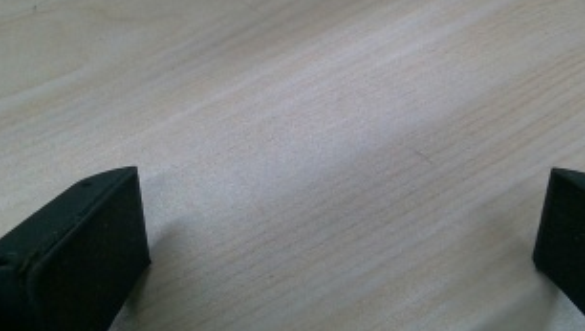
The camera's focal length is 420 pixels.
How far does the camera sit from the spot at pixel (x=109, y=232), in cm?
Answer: 7 cm
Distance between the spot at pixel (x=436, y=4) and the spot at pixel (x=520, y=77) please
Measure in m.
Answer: 0.04 m
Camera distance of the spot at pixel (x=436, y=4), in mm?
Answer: 132 mm
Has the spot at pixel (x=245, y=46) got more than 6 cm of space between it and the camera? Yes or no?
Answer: yes
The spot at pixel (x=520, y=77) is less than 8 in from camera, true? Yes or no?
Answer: yes
